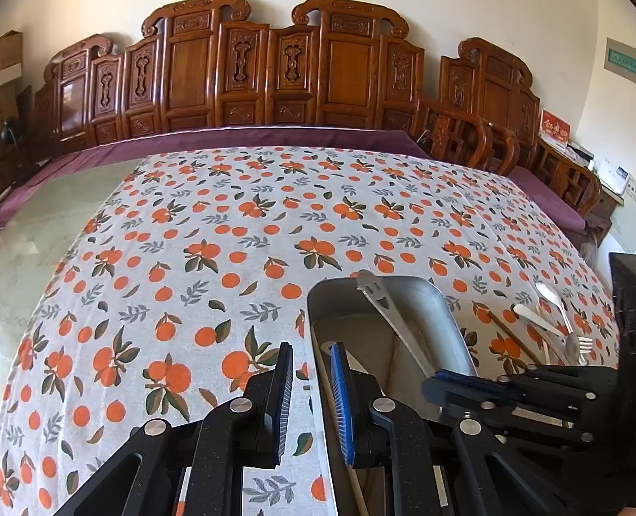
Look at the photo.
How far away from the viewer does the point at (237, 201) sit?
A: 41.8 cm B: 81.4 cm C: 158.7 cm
A: 41.8 cm
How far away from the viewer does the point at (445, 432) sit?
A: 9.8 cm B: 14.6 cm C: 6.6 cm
C: 6.6 cm
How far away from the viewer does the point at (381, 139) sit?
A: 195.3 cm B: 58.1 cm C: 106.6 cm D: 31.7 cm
C: 106.6 cm
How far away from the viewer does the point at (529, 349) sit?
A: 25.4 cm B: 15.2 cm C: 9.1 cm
A: 25.4 cm
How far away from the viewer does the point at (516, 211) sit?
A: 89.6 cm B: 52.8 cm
B: 52.8 cm
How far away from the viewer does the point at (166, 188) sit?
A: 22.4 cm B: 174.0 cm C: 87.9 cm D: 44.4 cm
D: 44.4 cm
